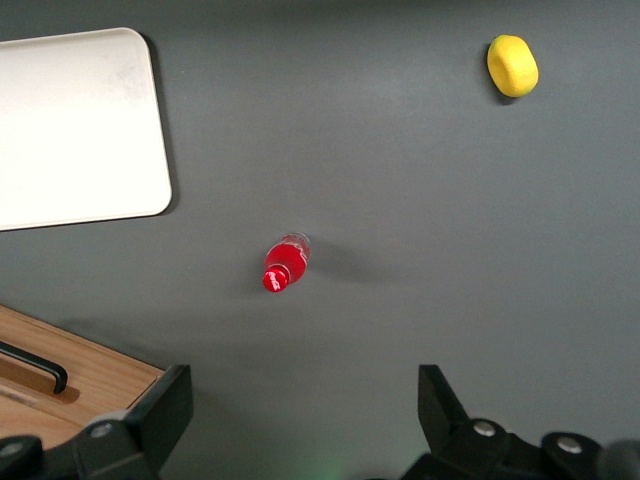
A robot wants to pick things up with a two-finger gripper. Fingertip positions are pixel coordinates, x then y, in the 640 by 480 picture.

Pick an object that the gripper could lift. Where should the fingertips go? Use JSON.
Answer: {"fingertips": [[263, 257], [304, 282]]}

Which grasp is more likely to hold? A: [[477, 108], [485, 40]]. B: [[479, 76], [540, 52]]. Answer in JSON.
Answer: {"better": "B", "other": "misses"}

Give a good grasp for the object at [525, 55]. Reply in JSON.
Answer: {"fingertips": [[484, 86], [538, 50]]}

